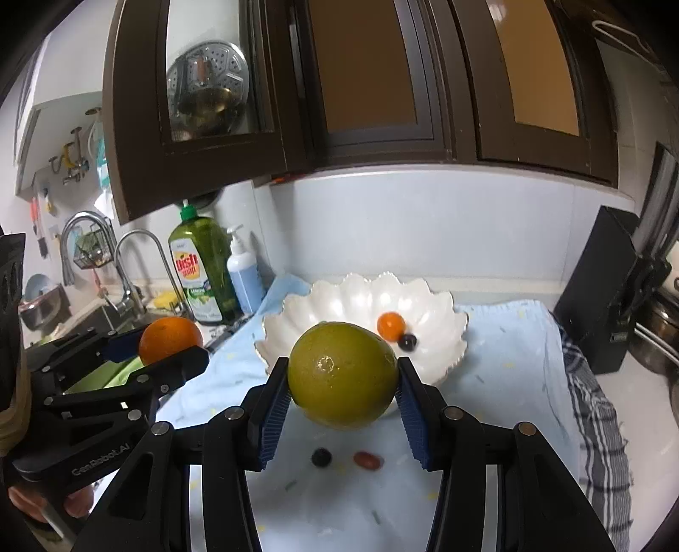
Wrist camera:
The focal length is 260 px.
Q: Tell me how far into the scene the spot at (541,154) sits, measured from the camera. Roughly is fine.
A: 0.33 metres
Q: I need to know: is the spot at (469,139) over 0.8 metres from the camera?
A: no
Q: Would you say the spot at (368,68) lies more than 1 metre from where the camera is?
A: no
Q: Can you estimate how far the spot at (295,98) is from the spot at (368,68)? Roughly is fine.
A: 0.20 metres
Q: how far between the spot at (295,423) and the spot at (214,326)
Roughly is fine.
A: 0.32 metres
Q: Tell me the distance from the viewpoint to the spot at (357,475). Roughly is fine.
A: 0.22 metres
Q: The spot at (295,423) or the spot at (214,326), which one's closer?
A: the spot at (295,423)
